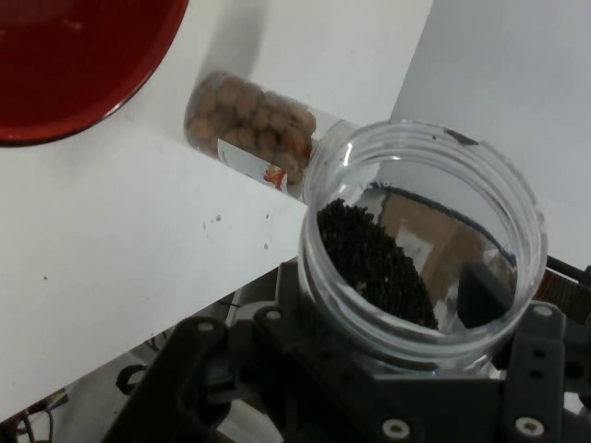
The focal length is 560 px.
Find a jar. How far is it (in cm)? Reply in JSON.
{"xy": [265, 134], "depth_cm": 37.5}
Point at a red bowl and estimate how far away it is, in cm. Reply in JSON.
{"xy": [77, 57], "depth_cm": 24.9}
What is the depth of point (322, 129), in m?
0.367
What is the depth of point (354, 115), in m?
0.685
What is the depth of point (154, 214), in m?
0.417
